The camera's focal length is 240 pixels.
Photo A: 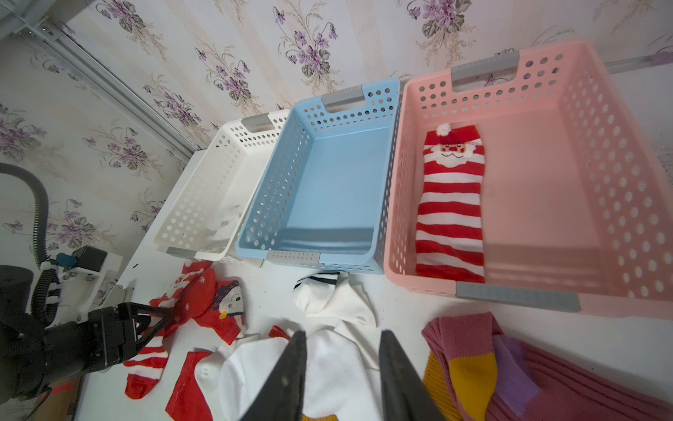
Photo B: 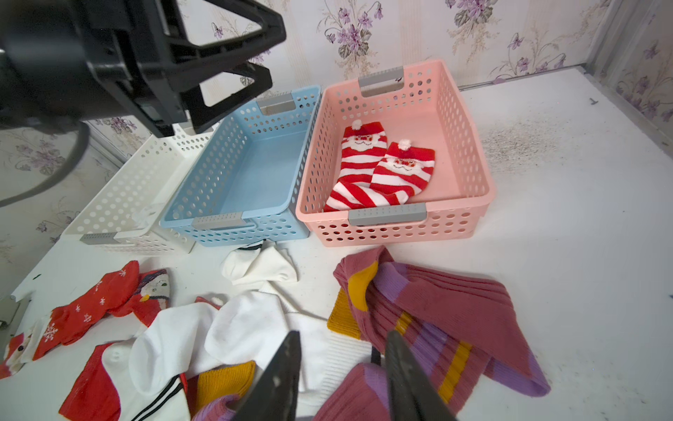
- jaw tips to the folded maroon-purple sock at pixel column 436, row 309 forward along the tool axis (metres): 0.096
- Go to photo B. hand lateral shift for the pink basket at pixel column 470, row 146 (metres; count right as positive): 0.155
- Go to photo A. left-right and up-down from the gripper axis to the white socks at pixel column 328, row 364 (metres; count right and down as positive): (-0.014, 0.188)
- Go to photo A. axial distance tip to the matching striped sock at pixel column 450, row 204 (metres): 0.220
